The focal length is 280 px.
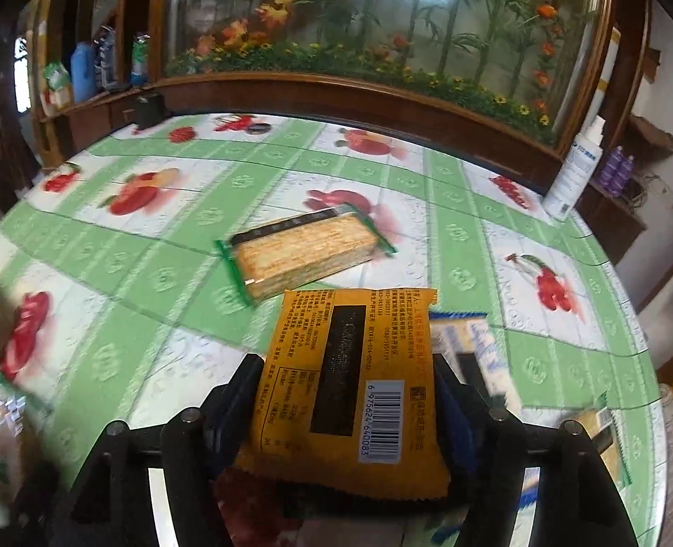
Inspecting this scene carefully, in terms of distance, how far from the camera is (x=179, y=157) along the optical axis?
0.28 meters

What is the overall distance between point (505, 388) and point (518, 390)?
3.4 cm

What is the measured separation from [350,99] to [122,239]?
0.95m

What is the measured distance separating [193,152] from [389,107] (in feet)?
2.72

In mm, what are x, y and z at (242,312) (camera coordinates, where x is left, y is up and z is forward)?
(53, -22, 151)

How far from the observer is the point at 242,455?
0.258ft

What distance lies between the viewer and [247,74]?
0.84 m

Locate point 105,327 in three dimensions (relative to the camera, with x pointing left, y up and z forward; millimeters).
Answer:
(142, -31, 128)

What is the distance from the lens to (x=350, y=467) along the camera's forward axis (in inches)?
2.87

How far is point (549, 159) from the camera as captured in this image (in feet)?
2.76

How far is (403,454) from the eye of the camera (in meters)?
0.07

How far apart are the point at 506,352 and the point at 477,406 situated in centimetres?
11.1

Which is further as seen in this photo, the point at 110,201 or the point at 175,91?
the point at 175,91

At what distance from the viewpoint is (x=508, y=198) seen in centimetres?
31.3

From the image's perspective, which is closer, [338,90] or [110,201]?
[110,201]

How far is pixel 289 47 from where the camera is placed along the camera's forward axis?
82.5 cm

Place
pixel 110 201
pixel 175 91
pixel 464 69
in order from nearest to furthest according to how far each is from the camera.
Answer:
pixel 110 201, pixel 464 69, pixel 175 91

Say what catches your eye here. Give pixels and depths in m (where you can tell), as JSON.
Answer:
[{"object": "blue-and-white packet", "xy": [477, 349], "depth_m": 0.133}, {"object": "orange snack pack", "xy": [349, 381], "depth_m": 0.096}, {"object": "white bottle", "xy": [574, 170]}, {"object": "long cracker sleeve", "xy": [303, 253], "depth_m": 0.163}]
